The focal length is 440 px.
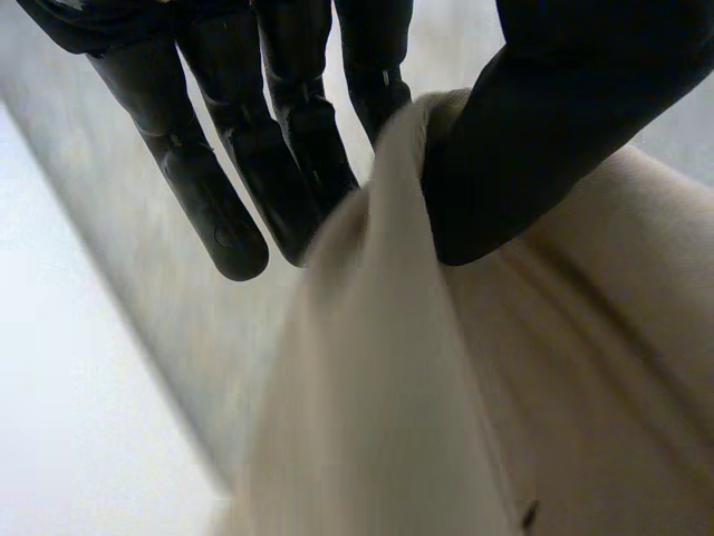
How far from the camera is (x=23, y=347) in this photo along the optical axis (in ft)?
1.797

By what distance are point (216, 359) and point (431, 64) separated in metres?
0.490

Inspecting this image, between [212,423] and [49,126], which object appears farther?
[49,126]

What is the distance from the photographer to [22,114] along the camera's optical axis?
0.690 meters

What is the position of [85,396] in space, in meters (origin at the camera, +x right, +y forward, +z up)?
(-0.332, 0.528, -0.152)

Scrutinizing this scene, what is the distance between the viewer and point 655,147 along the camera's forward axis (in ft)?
1.751

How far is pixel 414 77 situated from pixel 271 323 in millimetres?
388

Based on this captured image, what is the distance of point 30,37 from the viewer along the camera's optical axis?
731 mm

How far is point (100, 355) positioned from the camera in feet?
1.761

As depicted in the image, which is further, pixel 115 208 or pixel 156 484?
pixel 115 208

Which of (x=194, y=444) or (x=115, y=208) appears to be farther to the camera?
(x=115, y=208)

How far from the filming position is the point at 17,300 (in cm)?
55.6

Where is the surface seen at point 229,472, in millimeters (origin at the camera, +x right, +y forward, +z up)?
(-150, 506, -234)

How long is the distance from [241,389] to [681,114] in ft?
2.102

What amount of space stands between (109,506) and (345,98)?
592 mm

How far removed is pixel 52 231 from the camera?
59.3 centimetres

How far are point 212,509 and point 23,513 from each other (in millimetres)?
225

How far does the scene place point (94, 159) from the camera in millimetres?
651

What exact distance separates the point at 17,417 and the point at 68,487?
0.109 metres

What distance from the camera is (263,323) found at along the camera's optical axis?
1.802 feet

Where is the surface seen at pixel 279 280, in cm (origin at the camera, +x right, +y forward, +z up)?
(-10.0, 56.0, -1.2)
